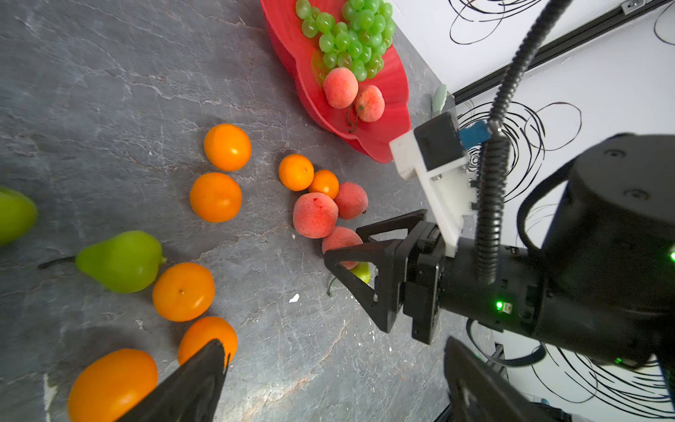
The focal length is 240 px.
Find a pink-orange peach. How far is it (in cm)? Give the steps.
Location: (352, 198)
Edge pixels: (345, 182), (356, 216)
Span in pixels = √((356 - 345)² + (216 - 182)²) = 36 px
True span ≈ 3.7 cm
Distance = focal length · true span / span in pixels = 240 · 3.7 / 36 = 24.7 cm
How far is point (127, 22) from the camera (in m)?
0.162
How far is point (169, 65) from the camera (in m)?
0.177
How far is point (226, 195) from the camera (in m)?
0.161
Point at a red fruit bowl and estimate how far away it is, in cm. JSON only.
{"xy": [280, 13], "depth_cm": 24.8}
